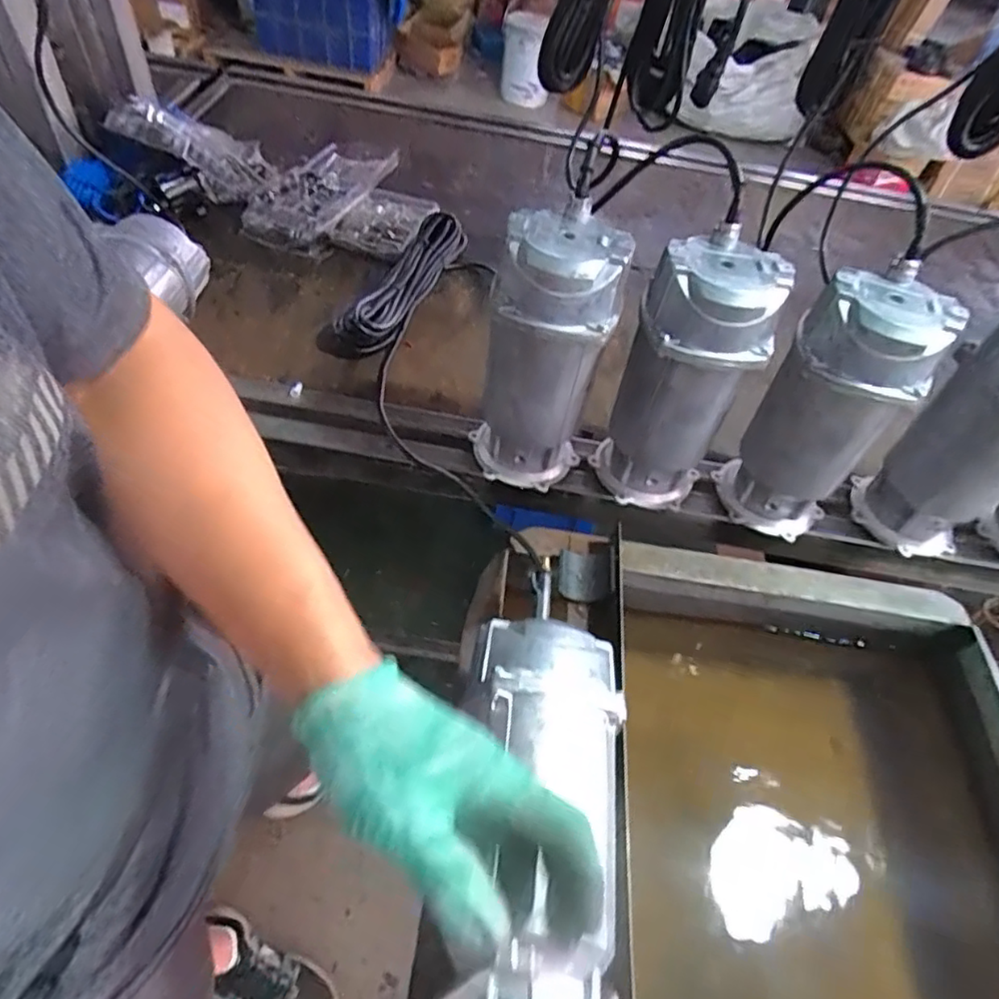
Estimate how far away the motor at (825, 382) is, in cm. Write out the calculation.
Edges: (918, 260), (762, 534)
True size ≈ 34.7 cm
Size in pixels = sqrt((918 - 762)^2 + (534 - 260)^2) = 315 px
Focal length ≈ 630 px
Depth = focal length * true size / size in pixels = 630 * 34.7 / 315 = 69.4 cm
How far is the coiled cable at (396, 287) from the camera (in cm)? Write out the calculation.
Edges: (460, 223), (344, 353)
True size ≈ 27.1 cm
Size in pixels = sqrt((460 - 344)^2 + (353 - 223)^2) = 174 px
Depth = focal length * true size / size in pixels = 630 * 27.1 / 174 = 98.1 cm
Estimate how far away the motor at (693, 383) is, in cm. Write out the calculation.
Edges: (738, 225), (646, 508)
True size ≈ 33.0 cm
Size in pixels = sqrt((738 - 646)^2 + (508 - 225)^2) = 298 px
Depth = focal length * true size / size in pixels = 630 * 33.0 / 298 = 69.8 cm
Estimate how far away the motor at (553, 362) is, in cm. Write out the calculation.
Edges: (580, 199), (512, 486)
True size ≈ 32.4 cm
Size in pixels = sqrt((580 - 512)^2 + (486 - 199)^2) = 295 px
Depth = focal length * true size / size in pixels = 630 * 32.4 / 295 = 69.2 cm
